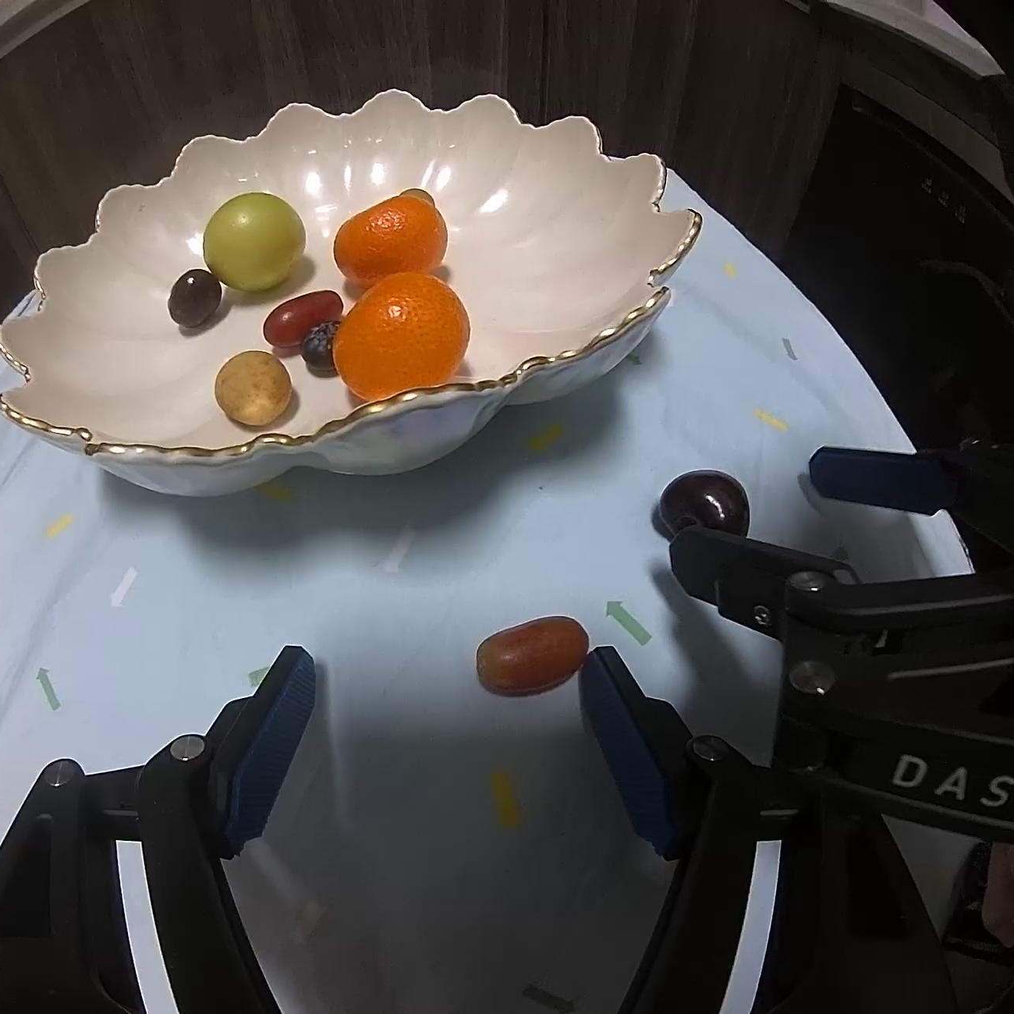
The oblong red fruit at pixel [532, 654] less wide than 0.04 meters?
Yes
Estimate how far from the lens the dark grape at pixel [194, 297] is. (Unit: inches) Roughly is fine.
I'd estimate 7 inches.
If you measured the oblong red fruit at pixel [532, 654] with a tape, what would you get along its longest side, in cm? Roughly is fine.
I'd guess 3 centimeters.
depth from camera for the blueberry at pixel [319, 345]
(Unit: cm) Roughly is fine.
Looks like 16 centimeters.
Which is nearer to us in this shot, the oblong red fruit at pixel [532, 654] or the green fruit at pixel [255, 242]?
The oblong red fruit, I think.
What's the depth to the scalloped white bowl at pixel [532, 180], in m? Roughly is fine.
That's 0.20 meters.
